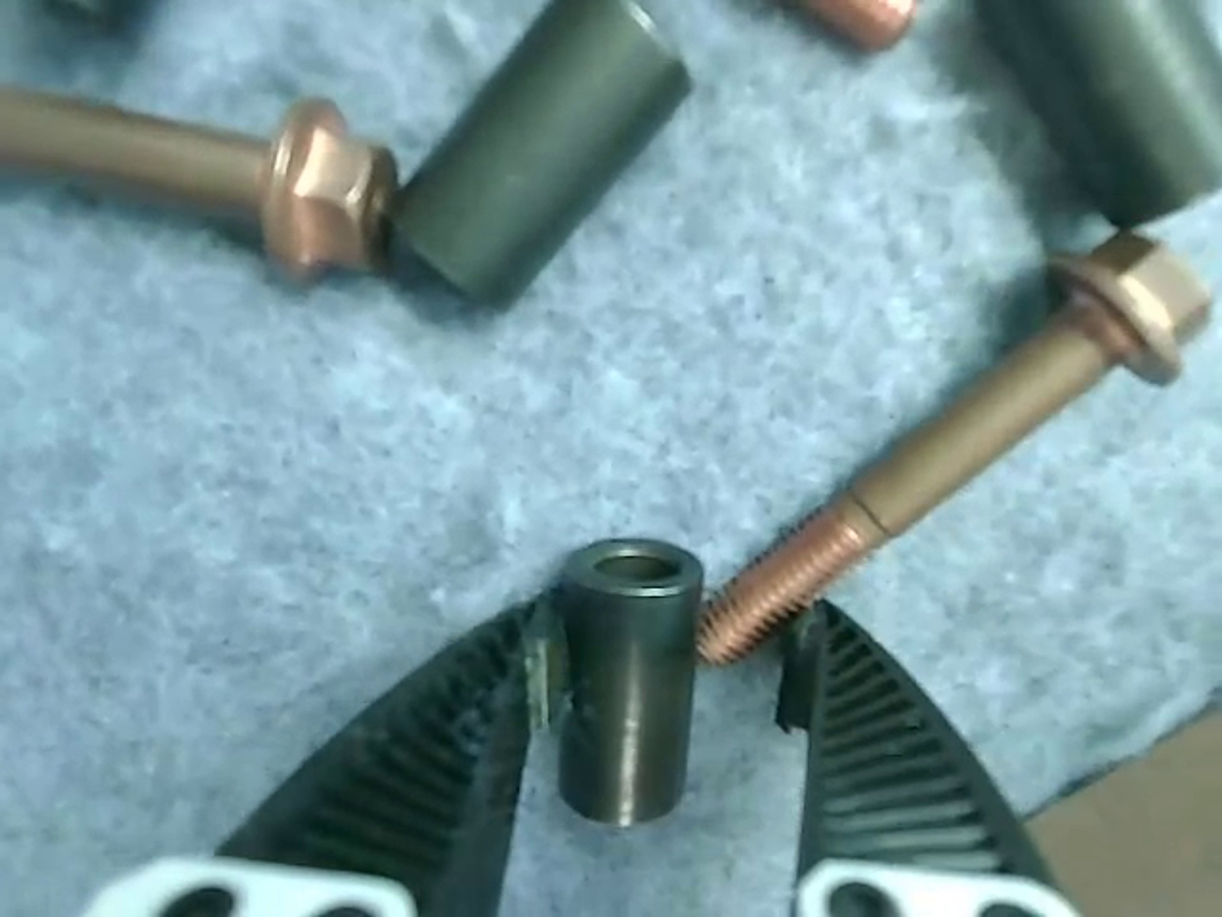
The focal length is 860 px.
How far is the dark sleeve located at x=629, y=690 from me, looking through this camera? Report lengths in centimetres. 10.7 centimetres.
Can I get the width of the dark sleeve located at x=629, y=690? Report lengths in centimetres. 1.6 centimetres.
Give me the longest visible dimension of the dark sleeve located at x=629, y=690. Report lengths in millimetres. 37 millimetres.
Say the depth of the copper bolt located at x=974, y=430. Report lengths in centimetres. 10.9 centimetres.
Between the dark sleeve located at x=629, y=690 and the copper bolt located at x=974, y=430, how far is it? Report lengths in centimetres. 5.4 centimetres.
